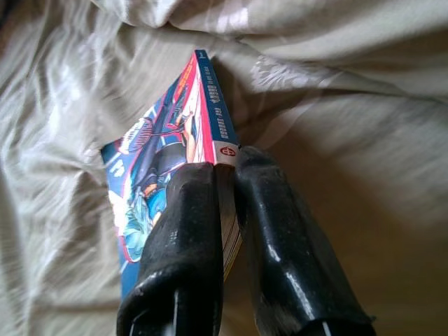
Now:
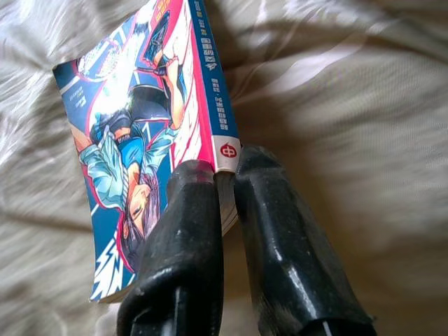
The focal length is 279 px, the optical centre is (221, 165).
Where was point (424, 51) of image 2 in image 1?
[367, 91]
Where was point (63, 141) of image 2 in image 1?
[98, 230]
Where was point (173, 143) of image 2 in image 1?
hidden
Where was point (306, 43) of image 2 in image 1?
[276, 104]
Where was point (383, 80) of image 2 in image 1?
[345, 119]
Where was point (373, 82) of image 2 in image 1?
[337, 123]
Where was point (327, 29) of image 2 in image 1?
[289, 90]
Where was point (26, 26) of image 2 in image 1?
[57, 141]
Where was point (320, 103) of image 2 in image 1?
[300, 149]
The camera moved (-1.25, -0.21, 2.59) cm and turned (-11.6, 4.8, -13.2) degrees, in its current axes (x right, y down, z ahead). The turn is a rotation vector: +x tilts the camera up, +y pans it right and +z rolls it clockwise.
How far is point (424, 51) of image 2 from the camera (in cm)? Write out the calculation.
Same point in image 1: (367, 91)
Lens distortion: small
Corrected for the turn = (367, 91) rotated by (11.6, -4.8, 13.2) degrees = (366, 66)
Parallax in x = 366 - 424 = -58 px
Pixels from centre = 366 - 221 = 145 px
Depth = (focal length · move right - pixels from centre · move ahead) / parallax = (279 · (-1.25) - 145 · 2.59) / (-58) = (-348.75 - 375.55) / (-58) = -724.3 / (-58) = 12.5 cm
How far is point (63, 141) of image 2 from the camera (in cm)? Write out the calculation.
Same point in image 1: (98, 230)
Lens distortion: small
Corrected for the turn = (98, 230) rotated by (11.6, -4.8, 13.2) degrees = (66, 141)
Parallax in x = 66 - 63 = 3 px, too small to triangulate
Depth by eye ≈ 22.9 cm
